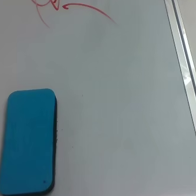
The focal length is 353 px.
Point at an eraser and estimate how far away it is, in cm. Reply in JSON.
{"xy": [28, 142], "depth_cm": 38.8}
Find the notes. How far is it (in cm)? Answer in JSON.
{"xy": [56, 0], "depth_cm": 53.0}
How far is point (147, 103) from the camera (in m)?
0.43
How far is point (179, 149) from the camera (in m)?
0.39
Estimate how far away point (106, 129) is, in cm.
40.8
